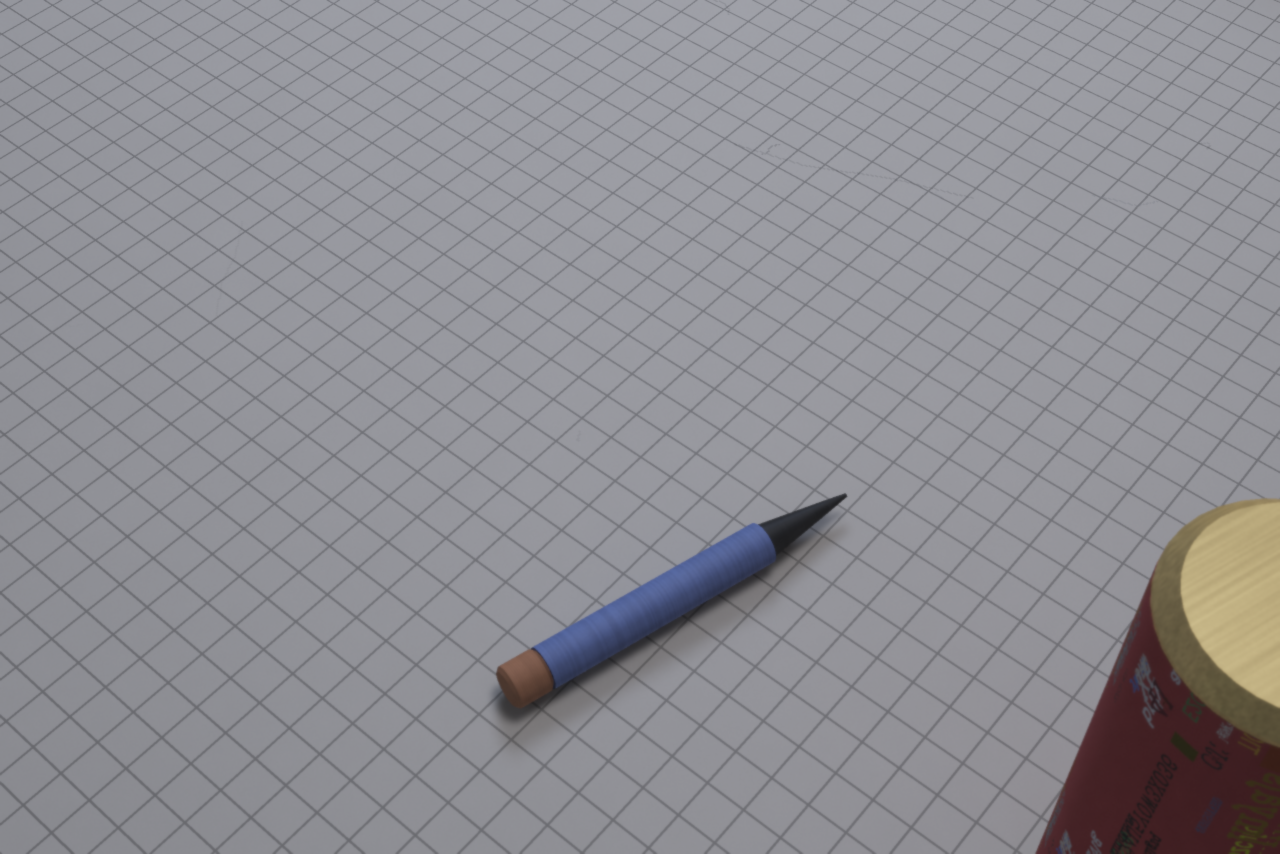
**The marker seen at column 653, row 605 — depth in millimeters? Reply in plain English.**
That's 429 millimetres.

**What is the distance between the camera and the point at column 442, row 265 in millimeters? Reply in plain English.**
The camera is 525 millimetres from the point at column 442, row 265.

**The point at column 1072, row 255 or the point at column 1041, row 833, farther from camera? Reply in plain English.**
The point at column 1072, row 255.

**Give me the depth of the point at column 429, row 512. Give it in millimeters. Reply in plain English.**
That's 463 millimetres.

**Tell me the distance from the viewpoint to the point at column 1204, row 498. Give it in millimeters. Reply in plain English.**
It's about 465 millimetres away.

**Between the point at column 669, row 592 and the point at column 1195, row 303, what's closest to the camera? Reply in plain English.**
The closer one is the point at column 669, row 592.

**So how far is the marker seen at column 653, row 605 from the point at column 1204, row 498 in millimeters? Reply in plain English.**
~163 millimetres

